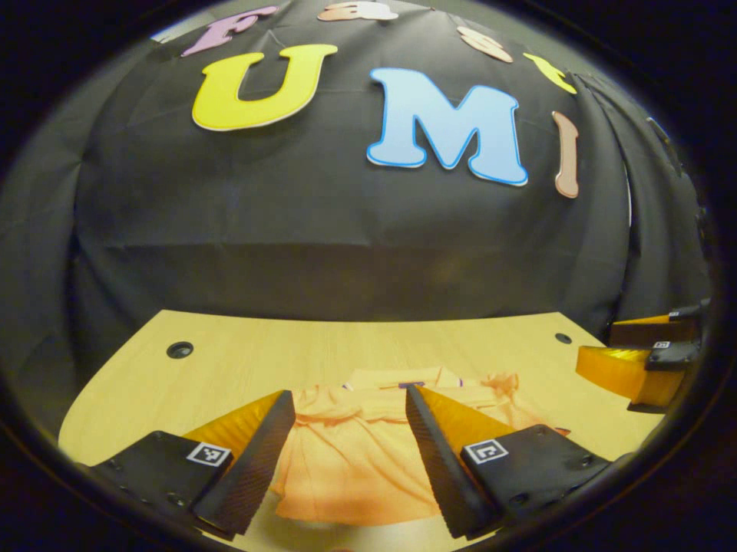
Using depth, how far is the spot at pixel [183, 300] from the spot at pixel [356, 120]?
roughly 60.7 cm

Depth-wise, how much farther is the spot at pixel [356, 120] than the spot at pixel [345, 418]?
About 11.1 cm.

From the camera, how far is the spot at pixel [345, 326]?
It's 51.2 cm away.

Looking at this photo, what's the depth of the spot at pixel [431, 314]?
It's roughly 56.7 cm from the lens.

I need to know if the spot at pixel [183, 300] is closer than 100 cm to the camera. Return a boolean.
true

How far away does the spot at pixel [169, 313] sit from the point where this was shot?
The depth is 45.5 cm.

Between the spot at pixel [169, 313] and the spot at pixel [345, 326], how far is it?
approx 44.7 cm

